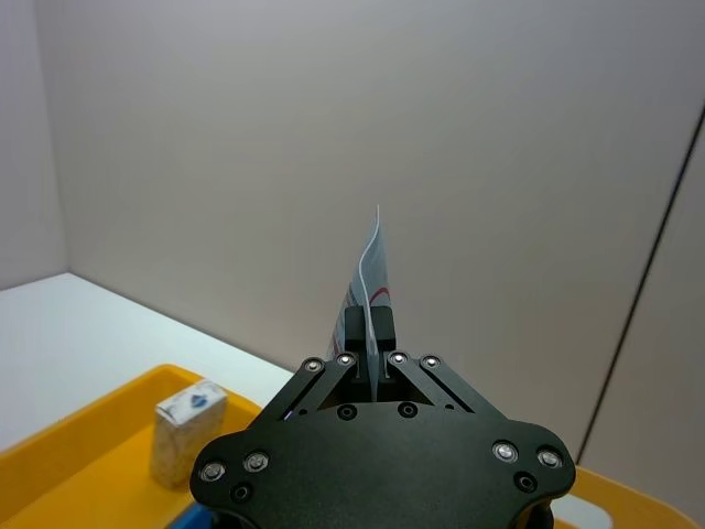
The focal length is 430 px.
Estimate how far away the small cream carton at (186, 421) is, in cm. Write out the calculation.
Physical size: about 10.3 cm
Edge pixels: (150, 472), (214, 384)
Size in pixels = sqrt((214 - 150)^2 + (472 - 384)^2) = 109 px
Depth = focal length * physical size / size in pixels = 430 * 10.3 / 109 = 40.6 cm
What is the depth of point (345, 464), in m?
0.103
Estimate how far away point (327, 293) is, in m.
0.543
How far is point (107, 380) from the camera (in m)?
0.565
